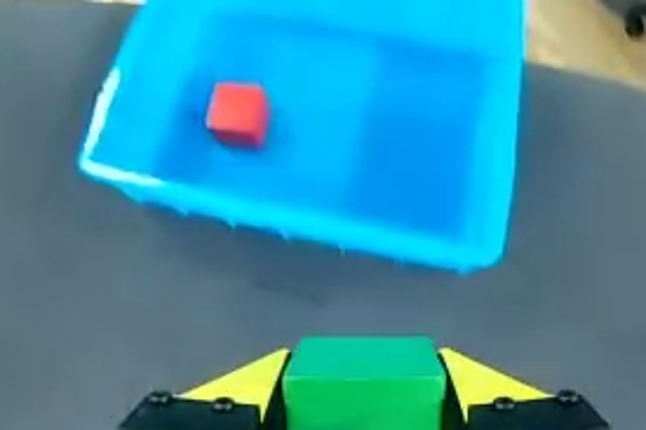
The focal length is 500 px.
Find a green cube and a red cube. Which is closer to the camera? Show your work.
Green cube: pixel (362, 398), depth ≈ 9.4 cm
Red cube: pixel (238, 104), depth ≈ 28.7 cm
Compare the depths: 9.4 < 28.7
Closer to the camera: green cube
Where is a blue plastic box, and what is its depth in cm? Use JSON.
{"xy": [384, 62], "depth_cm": 33.1}
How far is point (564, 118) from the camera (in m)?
0.325
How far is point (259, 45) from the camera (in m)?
0.333
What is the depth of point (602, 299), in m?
0.283
